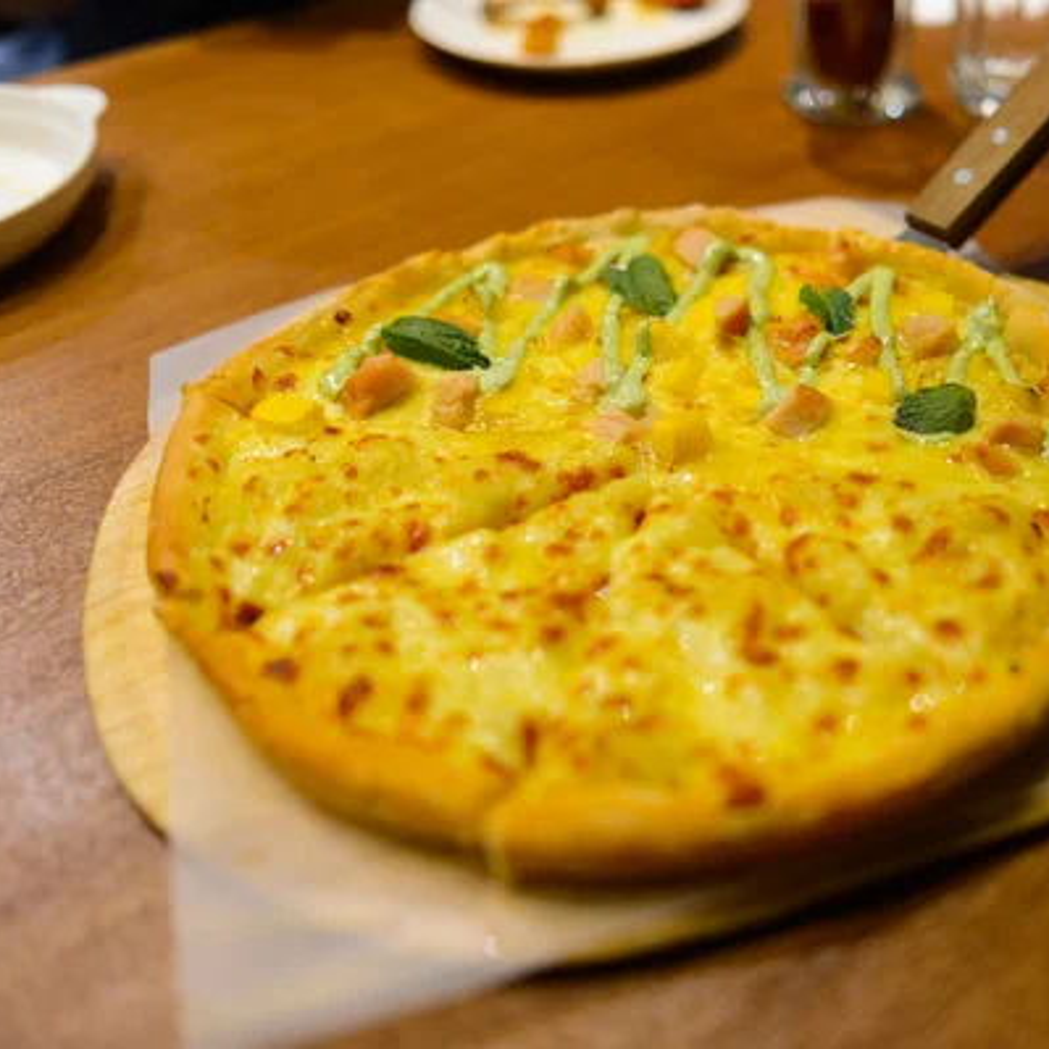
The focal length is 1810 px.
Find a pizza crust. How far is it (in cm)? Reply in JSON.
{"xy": [655, 816], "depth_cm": 46.6}
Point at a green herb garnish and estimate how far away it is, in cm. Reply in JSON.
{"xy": [432, 343], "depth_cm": 62.7}
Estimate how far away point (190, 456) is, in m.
0.573
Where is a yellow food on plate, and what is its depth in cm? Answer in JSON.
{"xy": [648, 540], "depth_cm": 54.6}
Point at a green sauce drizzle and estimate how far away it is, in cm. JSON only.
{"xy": [882, 322], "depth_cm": 64.4}
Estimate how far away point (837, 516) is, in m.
0.557
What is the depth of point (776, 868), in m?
0.474
